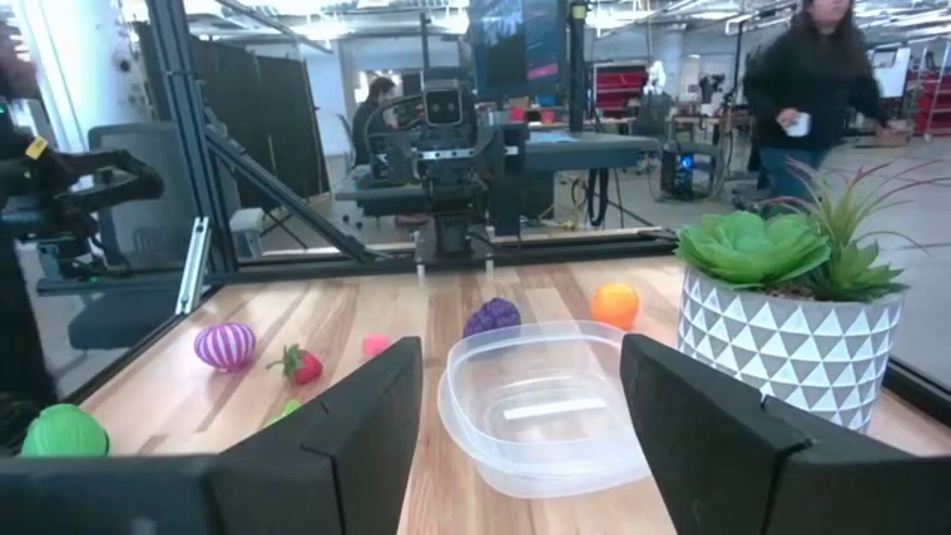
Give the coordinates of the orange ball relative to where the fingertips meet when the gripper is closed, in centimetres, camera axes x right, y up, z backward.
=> (14.3, -1.8, -42.2)
